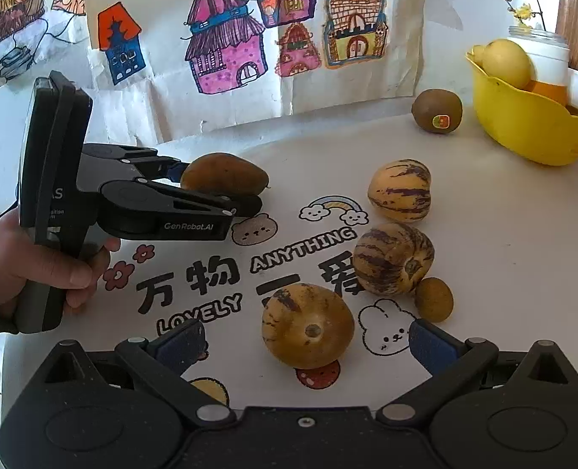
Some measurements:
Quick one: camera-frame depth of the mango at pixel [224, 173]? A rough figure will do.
It's 10 in away.

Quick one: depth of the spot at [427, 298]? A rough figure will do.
It's 7 in away.

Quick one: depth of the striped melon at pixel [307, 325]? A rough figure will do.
It's 6 in away.

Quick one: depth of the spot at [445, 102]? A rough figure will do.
It's 13 in away.

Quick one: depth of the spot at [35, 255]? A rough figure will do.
It's 6 in away.

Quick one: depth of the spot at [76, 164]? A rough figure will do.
It's 5 in away.

